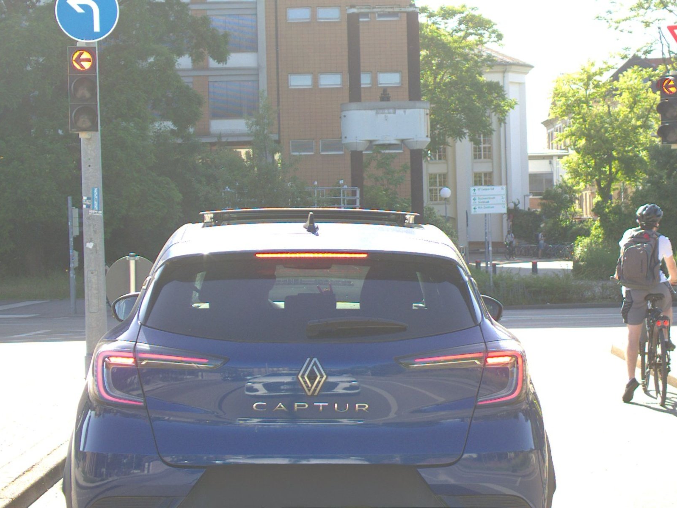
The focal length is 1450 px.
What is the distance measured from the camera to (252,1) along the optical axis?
3131 inches

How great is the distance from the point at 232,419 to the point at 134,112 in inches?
1958

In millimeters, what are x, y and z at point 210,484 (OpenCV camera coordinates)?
(-431, 770, 4887)

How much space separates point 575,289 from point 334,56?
4219 cm

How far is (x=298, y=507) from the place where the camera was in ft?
15.8

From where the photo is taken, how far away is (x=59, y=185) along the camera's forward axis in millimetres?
50887

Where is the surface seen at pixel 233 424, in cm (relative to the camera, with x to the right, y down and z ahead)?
(-35, 57, 489)

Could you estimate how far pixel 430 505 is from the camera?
484 cm

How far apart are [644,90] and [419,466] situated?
251 ft

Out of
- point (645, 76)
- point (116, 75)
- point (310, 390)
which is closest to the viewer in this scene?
point (310, 390)

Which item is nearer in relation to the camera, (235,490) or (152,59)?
(235,490)

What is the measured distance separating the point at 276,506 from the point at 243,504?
12cm

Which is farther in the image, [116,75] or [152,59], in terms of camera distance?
[152,59]

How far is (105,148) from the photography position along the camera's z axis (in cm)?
5267

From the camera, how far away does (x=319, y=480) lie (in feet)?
15.8

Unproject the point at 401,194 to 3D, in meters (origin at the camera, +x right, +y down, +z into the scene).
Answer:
(2.92, -2.73, 67.50)

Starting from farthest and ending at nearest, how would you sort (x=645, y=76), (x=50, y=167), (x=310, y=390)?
1. (x=645, y=76)
2. (x=50, y=167)
3. (x=310, y=390)

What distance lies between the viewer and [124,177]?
63343 mm

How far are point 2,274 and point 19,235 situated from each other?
411 cm

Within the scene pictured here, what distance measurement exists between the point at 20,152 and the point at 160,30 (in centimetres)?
782

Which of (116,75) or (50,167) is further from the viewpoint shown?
(116,75)

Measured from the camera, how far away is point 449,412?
4920mm

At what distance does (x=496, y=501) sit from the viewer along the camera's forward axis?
4.87 metres
